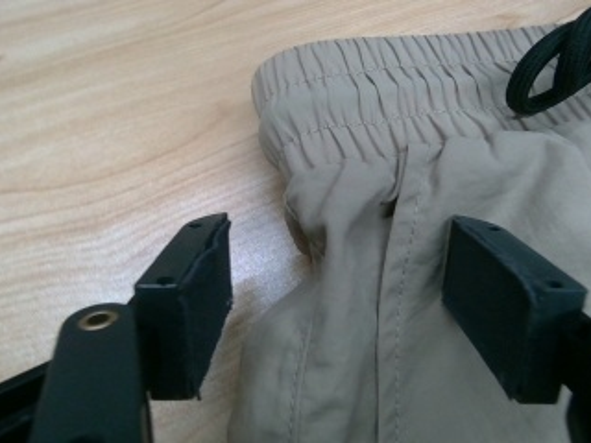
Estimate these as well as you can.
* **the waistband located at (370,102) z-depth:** 13.2 centimeters
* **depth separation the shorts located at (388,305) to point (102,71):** 6.1 centimeters
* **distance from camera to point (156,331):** 6.7 centimeters
